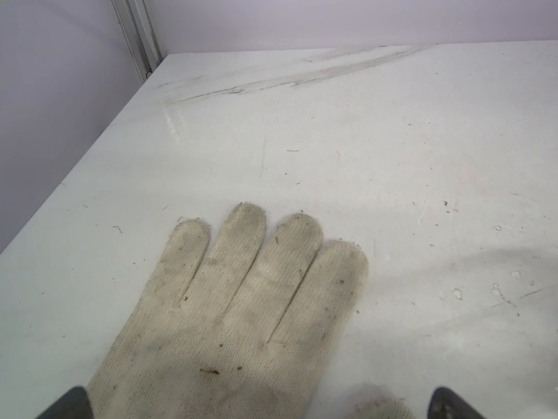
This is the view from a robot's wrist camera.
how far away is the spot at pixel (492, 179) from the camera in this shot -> Roughly 0.228 metres
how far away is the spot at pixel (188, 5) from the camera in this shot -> Roughly 0.415 metres
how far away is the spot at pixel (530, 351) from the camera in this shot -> Roughly 0.155 metres
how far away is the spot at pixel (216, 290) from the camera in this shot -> Roughly 0.185 metres
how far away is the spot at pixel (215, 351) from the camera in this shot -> Roughly 0.162 metres
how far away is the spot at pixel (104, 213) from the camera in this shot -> Roughly 0.244 metres
